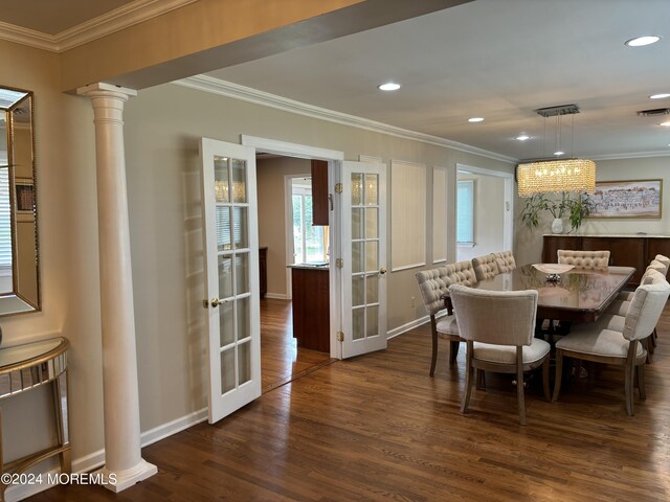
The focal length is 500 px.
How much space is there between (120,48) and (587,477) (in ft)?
10.8

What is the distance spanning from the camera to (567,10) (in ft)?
7.74

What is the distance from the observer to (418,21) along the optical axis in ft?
8.12

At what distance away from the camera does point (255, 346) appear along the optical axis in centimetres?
377

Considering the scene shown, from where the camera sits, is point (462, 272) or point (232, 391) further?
point (462, 272)

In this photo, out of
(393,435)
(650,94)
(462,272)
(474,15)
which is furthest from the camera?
(462,272)

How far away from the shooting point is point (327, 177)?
5059mm

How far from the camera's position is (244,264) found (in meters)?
3.65

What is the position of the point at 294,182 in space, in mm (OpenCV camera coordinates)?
(-725, -1233, 8898)

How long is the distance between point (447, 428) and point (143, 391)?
2.00m

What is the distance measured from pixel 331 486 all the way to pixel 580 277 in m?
3.56

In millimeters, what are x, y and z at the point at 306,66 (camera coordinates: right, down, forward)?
(-186, -1192, 3193)

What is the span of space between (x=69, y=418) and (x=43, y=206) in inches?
46.2

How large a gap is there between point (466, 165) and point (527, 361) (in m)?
4.34

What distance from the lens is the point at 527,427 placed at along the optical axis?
10.9 feet

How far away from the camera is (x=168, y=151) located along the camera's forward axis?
320 cm

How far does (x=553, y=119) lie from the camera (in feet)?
16.9

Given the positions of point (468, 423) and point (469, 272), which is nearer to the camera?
point (468, 423)

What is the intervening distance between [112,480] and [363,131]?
3824 millimetres

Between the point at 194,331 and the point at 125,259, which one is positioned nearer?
the point at 125,259

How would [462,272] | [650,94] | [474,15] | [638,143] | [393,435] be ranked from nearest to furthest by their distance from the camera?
[474,15] < [393,435] < [650,94] < [462,272] < [638,143]

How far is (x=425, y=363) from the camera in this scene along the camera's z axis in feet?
15.6

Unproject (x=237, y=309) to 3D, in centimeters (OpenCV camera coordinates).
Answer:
(-71, 42, 361)
